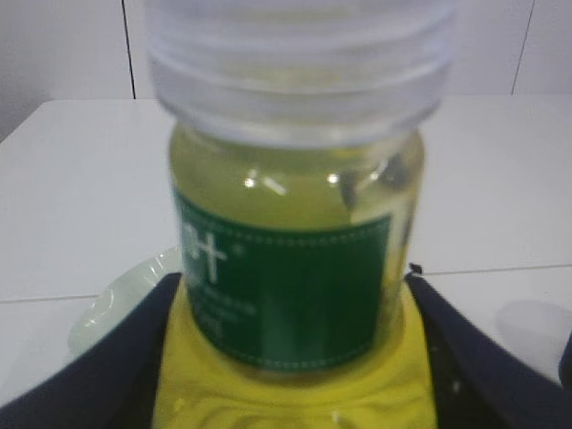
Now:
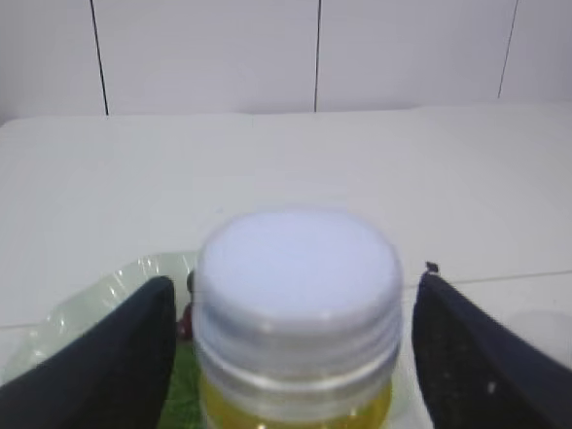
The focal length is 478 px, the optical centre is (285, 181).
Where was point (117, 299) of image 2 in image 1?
[156, 277]
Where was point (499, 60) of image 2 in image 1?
[514, 56]
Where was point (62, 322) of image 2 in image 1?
[112, 296]
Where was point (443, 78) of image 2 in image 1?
[458, 71]
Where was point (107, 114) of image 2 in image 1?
[134, 98]
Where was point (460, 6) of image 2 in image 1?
[478, 2]
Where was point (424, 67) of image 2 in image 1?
[440, 61]
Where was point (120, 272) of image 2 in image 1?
[159, 255]
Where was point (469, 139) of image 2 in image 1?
[479, 134]
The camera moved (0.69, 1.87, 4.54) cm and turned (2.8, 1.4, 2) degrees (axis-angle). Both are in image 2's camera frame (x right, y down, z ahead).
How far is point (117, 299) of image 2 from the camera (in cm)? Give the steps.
Same point in image 1: (156, 277)
Lens distortion: small
Corrected for the turn = (156, 277) rotated by (-2.8, -1.4, -2) degrees = (146, 307)
Disparity in x = 146 - 117 = 29 px
Pixels from centre = 146 - 285 = -139 px
Depth = (focal length * move right - pixels from centre * move ahead) / disparity = (478 * 0.69 - (-139) * 4.54) / 29 = (329.82 - (-631.06)) / 29 = 960.88 / 29 = 33.1 cm
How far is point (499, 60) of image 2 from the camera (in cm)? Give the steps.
Same point in image 1: (514, 56)
Lens distortion: small
Corrected for the turn = (514, 56) rotated by (-2.8, -1.4, -2) degrees = (493, 74)
Disparity in y = 74 - 60 = 14 px
Pixels from centre = 74 - 181 = -107 px
Depth = (focal length * move down - pixels from centre * move ahead) / disparity = (478 * 1.87 - (-107) * 4.54) / 14 = (893.86 - (-485.78)) / 14 = 1379.64 / 14 = 98.5 cm
